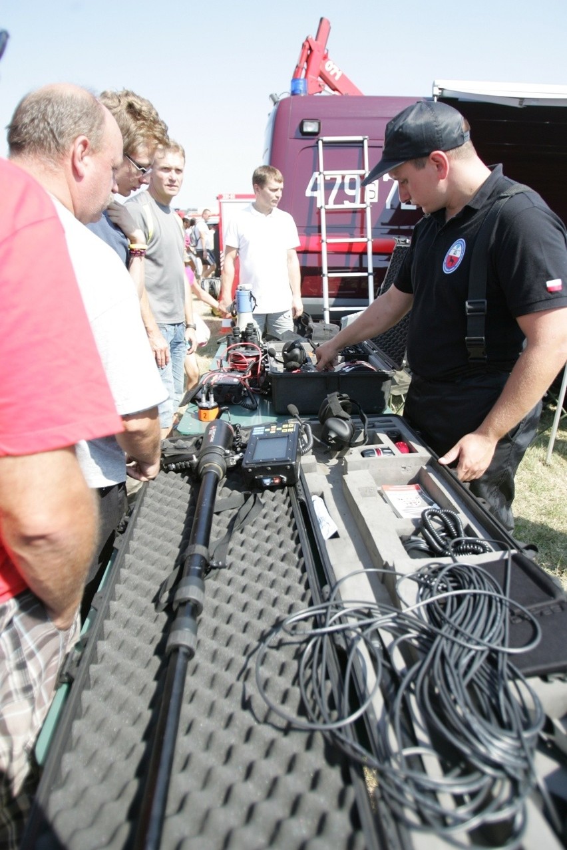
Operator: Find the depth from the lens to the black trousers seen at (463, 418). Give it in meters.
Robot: I'd say 1.590 m.
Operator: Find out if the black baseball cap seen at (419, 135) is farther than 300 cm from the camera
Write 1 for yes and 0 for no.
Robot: 0
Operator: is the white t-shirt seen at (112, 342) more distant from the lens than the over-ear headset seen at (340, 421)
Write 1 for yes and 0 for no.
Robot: 0
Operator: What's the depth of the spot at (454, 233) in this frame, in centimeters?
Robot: Somewhere near 153.2 cm.
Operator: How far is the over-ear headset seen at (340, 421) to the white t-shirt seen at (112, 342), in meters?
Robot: Roughly 0.598 m.
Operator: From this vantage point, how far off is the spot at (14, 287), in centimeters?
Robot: 78.2 cm from the camera.
